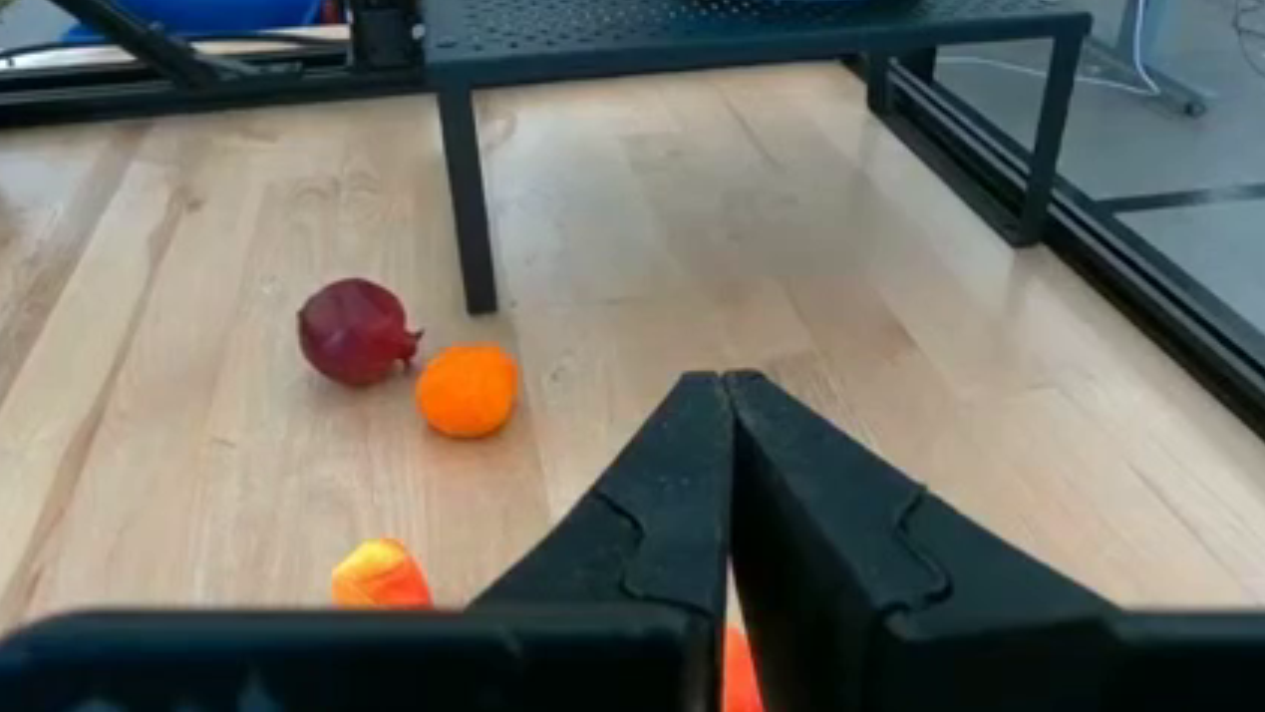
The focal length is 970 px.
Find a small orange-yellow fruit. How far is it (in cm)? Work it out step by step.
Position in the image: (471, 378)
Edges: (417, 390), (515, 390)
Size in the image = 515 - 417 = 98 px
Actual size ≈ 4.2 cm
Depth = focal length * actual size / size in the image = 970 * 4.2 / 98 = 41.6 cm
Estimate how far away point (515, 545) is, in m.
0.362
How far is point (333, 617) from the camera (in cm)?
3.5
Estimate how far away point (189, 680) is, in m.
0.035
